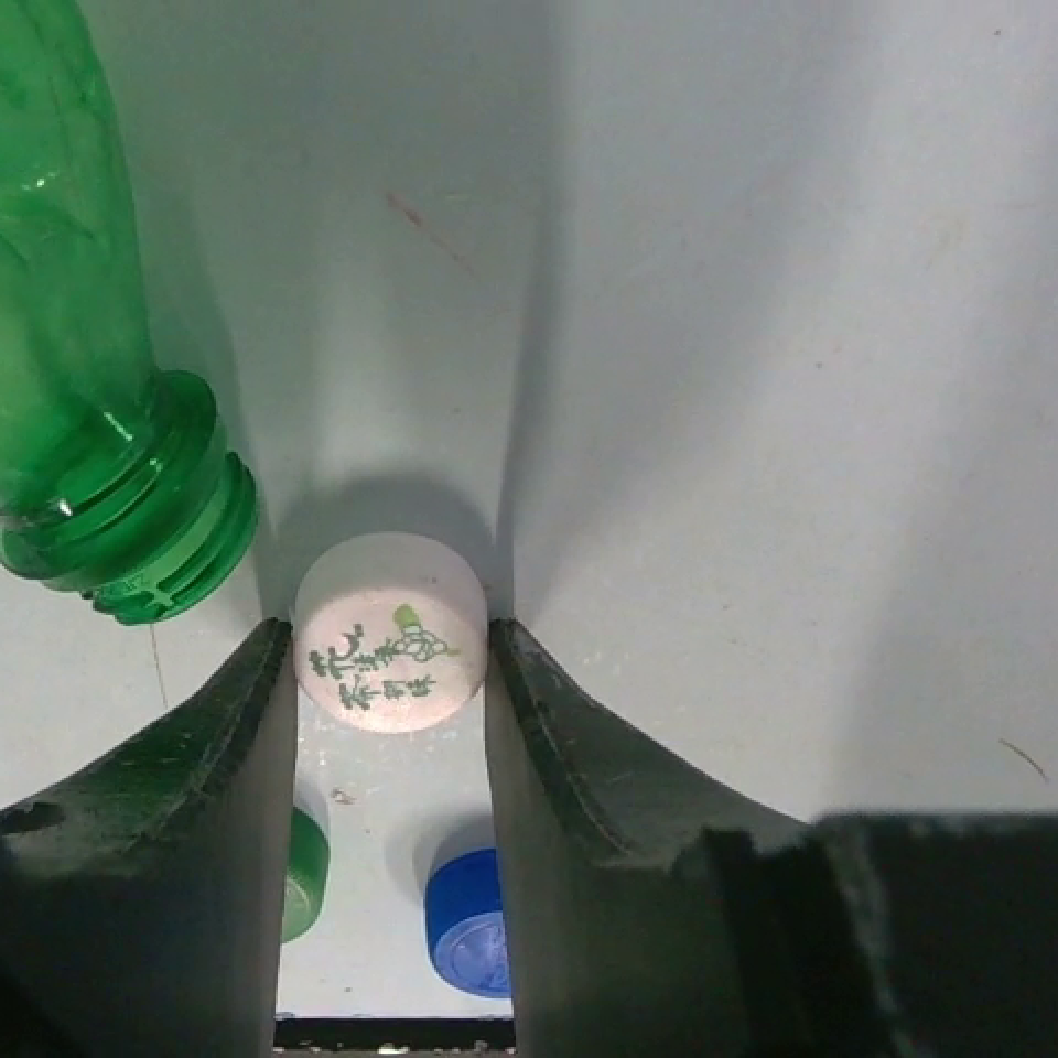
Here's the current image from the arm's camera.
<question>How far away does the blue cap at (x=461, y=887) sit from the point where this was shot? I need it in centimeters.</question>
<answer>17.5 centimetres</answer>
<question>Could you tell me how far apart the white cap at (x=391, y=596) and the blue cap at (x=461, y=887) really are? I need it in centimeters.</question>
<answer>7.1 centimetres</answer>
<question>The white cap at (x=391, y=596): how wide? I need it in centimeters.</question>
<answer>2.8 centimetres</answer>
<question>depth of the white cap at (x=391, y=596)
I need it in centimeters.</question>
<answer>13.4 centimetres</answer>
